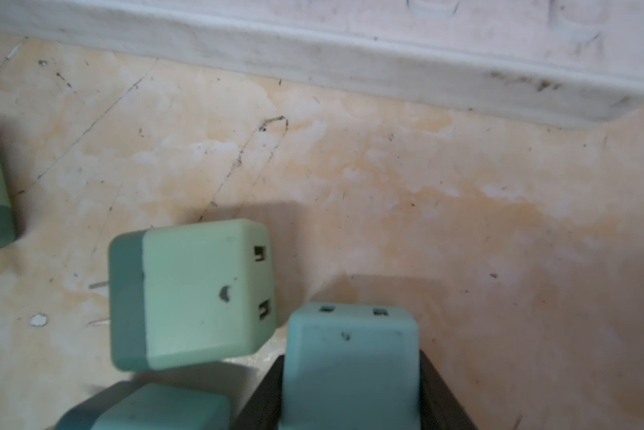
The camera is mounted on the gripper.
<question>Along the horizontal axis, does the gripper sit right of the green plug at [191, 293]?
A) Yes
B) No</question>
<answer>A</answer>
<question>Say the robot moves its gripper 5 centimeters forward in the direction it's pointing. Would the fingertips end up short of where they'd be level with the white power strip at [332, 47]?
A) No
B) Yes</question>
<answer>A</answer>
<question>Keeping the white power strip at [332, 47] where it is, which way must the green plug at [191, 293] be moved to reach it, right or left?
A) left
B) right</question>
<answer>B</answer>
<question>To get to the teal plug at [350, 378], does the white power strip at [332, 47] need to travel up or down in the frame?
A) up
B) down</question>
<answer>B</answer>
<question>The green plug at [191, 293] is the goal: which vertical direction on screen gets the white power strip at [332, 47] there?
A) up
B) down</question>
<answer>B</answer>
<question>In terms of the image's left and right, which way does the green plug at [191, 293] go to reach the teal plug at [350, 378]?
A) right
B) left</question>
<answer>A</answer>
